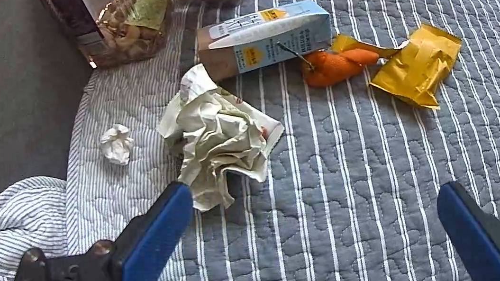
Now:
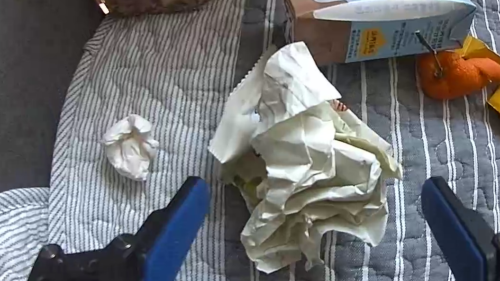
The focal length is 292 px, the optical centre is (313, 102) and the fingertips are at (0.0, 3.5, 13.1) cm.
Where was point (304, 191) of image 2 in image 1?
[206, 144]
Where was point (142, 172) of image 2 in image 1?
[125, 159]
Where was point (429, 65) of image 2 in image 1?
[304, 64]
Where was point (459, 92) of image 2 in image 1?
[335, 79]
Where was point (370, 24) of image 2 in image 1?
[246, 45]
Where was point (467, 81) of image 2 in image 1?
[337, 69]
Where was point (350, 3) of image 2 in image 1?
[231, 35]
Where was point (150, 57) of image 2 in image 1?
[125, 91]
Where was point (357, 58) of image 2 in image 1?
[247, 69]
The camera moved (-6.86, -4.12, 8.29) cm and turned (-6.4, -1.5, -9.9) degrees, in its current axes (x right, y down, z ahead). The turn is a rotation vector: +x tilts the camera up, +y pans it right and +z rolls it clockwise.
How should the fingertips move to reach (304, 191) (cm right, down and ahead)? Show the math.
In image 1: (206, 144)
Lens distortion: small
Corrected for the turn = (206, 144) rotated by (6.4, 1.5, 9.9) degrees = (212, 93)
Parallax in y = 93 - 191 = -98 px
Pixels from centre = 93 - 102 = -9 px
Depth = (focal length * move down - pixels from centre * move ahead) / parallax = (292 * (-4.12) - (-9) * 8.29) / (-98) = (-1203.04 - (-74.61)) / (-98) = -1128.43 / (-98) = 11.5 cm
Right of the camera = (x - centre x) * depth / focal length = (304 - 313) * 11.5 / 292 = -0.4 cm
Down from the camera = (y - centre y) * depth / focal length = (191 - 102) * 11.5 / 292 = 3.5 cm
From the fingertips = (right, down, depth) - fingertips = (-0.4, 3.5, 11.5) - (0.0, 3.5, 13.1) = (-0.4, 0.0, -1.6) cm
Between the fingers? yes
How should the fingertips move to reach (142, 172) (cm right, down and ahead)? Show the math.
In image 1: (125, 159)
Lens distortion: large, but it has little effect on this depth
Corrected for the turn = (125, 159) rotated by (6.4, 1.5, 9.9) degrees = (133, 94)
Parallax in y = 94 - 172 = -78 px
Pixels from centre = 94 - 102 = -8 px
Depth = (focal length * move down - pixels from centre * move ahead) / parallax = (292 * (-4.12) - (-8) * 8.29) / (-78) = (-1203.04 - (-66.32)) / (-78) = -1136.72 / (-78) = 14.6 cm
Right of the camera: about -10.0 cm
Down from the camera: about 4.1 cm
From the fingertips = (right, down, depth) - fingertips = (-10.0, 4.1, 14.6) - (0.0, 3.5, 13.1) = (-10.0, 0.6, 1.5) cm
Between the fingers? no
